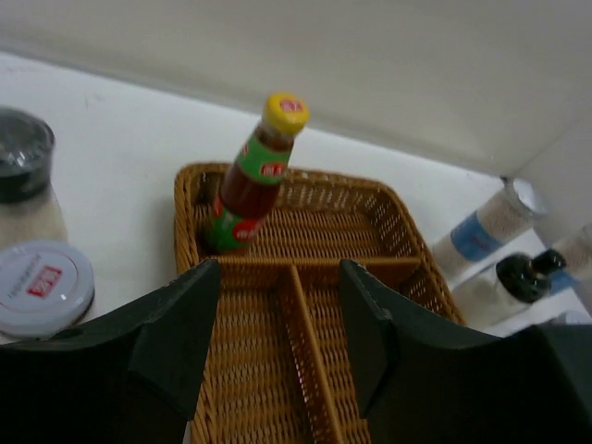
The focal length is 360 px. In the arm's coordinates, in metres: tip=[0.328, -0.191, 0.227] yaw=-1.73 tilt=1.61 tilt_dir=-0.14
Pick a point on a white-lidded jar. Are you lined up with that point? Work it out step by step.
White-lidded jar: pixel (43, 287)
Spot straight below the gripper: (183, 403)
Offset right in the image ≈ -0.109 m
Offset up in the image ≈ 0.032 m
Image right, in the arm's axes = (cos(yaw), sin(yaw)) = (cos(-1.73), sin(-1.73)) = (-0.159, -0.987)
Image up, in the arm's axes = (-sin(yaw), cos(yaw)) = (0.987, -0.159)
Move = offset right * image right + offset up * image up = -0.109 * (-0.159, -0.987) + 0.032 * (0.987, -0.159) = (0.049, 0.102) m
Target = tip + move = (0.328, -0.191) + (0.049, 0.102) = (0.377, -0.089) m
Distance to move = sqrt(0.049^2 + 0.102^2) = 0.113 m
Lined up (within 0.02 m)? 0.113 >= 0.02, so no
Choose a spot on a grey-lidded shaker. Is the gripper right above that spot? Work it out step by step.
Grey-lidded shaker: pixel (23, 176)
Spot straight below the gripper: (183, 403)
Offset right in the image ≈ -0.142 m
Offset up in the image ≈ 0.090 m
Image right, in the arm's axes = (cos(yaw), sin(yaw)) = (cos(-1.73), sin(-1.73)) = (-0.159, -0.987)
Image up, in the arm's axes = (-sin(yaw), cos(yaw)) = (0.987, -0.159)
Move = offset right * image right + offset up * image up = -0.142 * (-0.159, -0.987) + 0.090 * (0.987, -0.159) = (0.111, 0.126) m
Target = tip + move = (0.328, -0.191) + (0.111, 0.126) = (0.439, -0.065) m
Distance to move = sqrt(0.111^2 + 0.126^2) = 0.168 m
Lined up (within 0.02 m)? 0.168 >= 0.02, so no
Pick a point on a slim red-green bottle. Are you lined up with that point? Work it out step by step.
Slim red-green bottle: pixel (250, 180)
Spot straight below the gripper: (183, 403)
Offset right in the image ≈ 0.004 m
Offset up in the image ≈ 0.135 m
Image right, in the arm's axes = (cos(yaw), sin(yaw)) = (cos(-1.73), sin(-1.73)) = (-0.159, -0.987)
Image up, in the arm's axes = (-sin(yaw), cos(yaw)) = (0.987, -0.159)
Move = offset right * image right + offset up * image up = 0.004 * (-0.159, -0.987) + 0.135 * (0.987, -0.159) = (0.133, -0.025) m
Target = tip + move = (0.328, -0.191) + (0.133, -0.025) = (0.461, -0.216) m
Distance to move = sqrt(0.133^2 + (-0.025)^2) = 0.135 m
Lined up (within 0.02 m)? 0.135 >= 0.02, so no
